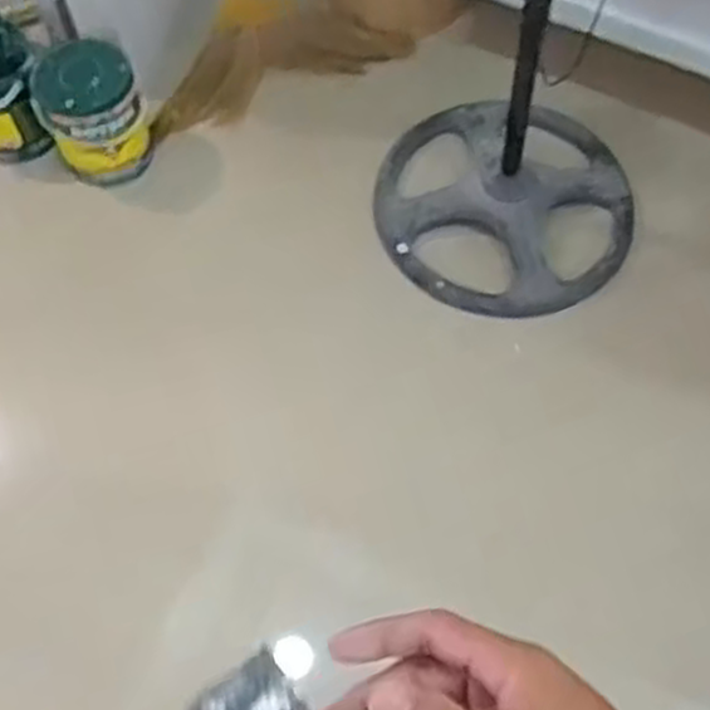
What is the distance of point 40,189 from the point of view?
190.8 centimetres

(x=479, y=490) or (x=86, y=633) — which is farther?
(x=479, y=490)

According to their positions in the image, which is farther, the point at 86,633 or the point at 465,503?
the point at 465,503

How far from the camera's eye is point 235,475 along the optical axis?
211.7cm

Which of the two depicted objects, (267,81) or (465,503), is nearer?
(267,81)

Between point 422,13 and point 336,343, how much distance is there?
2.300 feet

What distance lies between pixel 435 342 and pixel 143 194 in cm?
68.2

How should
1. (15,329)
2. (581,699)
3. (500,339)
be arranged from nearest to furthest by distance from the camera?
(581,699) < (15,329) < (500,339)

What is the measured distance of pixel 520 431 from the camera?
2191 mm

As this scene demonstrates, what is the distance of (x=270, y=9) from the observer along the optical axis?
1.987 meters

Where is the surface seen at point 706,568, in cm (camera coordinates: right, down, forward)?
(76.7, 46.7, 209.1)

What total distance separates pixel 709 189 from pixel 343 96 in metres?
0.766

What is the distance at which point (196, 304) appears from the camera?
79.62 inches

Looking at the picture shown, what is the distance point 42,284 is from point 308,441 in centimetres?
63.1

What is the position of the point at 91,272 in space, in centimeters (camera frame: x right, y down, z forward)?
(-50.3, -15.9, 196.1)

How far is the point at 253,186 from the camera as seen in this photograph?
196.9 centimetres

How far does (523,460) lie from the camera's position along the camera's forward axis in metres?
2.208

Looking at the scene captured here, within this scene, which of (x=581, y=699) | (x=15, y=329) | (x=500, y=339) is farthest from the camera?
(x=500, y=339)

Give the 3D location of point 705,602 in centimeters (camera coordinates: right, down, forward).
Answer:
(77.0, 54.5, 210.4)

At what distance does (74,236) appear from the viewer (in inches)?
76.31

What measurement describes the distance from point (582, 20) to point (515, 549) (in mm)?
1193

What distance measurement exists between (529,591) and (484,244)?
957mm

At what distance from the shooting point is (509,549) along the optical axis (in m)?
2.281
